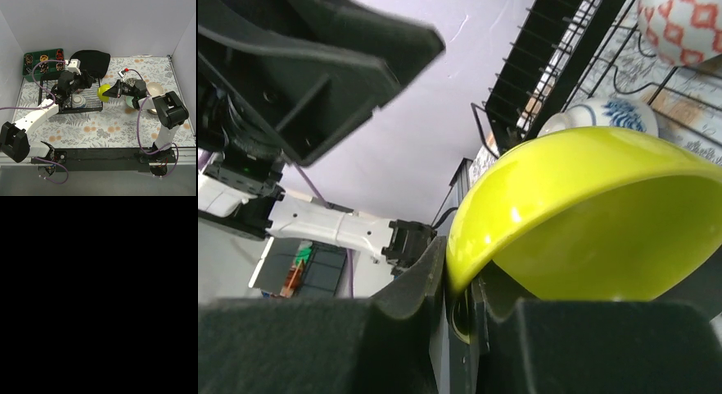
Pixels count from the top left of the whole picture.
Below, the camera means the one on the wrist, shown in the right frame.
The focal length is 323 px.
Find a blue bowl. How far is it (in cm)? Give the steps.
Position in the image: (607, 115)
Endpoints: (552, 117), (655, 117)
Size in the image = 655 - 552 = 103 px
Real size ≈ 8.0 cm
Depth = focal length · real size / size in the image = 323 · 8.0 / 103 = 25.1 cm
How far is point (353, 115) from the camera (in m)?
0.152
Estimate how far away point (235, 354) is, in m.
0.031
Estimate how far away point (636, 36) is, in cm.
34.0
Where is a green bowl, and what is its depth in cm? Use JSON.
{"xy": [583, 213], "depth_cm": 15.7}
